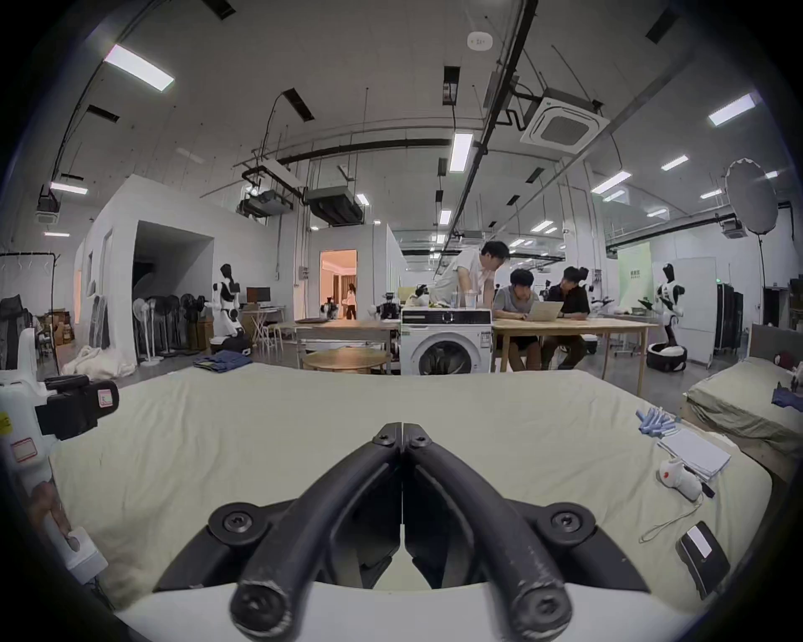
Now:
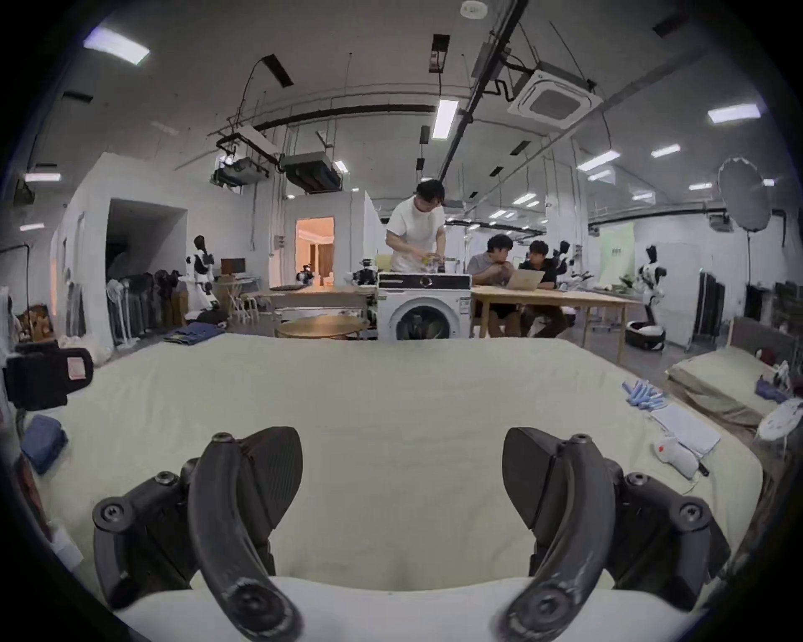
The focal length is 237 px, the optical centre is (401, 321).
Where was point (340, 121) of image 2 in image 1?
[360, 155]
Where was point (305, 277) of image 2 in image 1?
[329, 309]
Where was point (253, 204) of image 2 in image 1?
[278, 235]
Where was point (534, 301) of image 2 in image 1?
[554, 332]
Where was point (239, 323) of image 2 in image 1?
[263, 350]
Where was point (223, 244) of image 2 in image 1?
[249, 273]
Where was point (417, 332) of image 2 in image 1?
[439, 364]
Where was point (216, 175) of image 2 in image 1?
[242, 206]
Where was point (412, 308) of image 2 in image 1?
[434, 343]
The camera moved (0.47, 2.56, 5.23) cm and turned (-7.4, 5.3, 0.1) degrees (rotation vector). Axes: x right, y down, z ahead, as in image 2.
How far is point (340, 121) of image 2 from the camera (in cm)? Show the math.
Match in image 1: (360, 155)
Lens distortion: too large to triangulate
Depth ≈ 474.3 cm
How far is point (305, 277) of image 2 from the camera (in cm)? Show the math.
Match in image 1: (329, 309)
Lens distortion: small
Corrected for the turn = (329, 309) rotated by (7.4, -5.3, -0.1) degrees = (303, 277)
Disparity in x = 303 - 305 = -2 px, too small to triangulate
Depth ≈ 339.1 cm
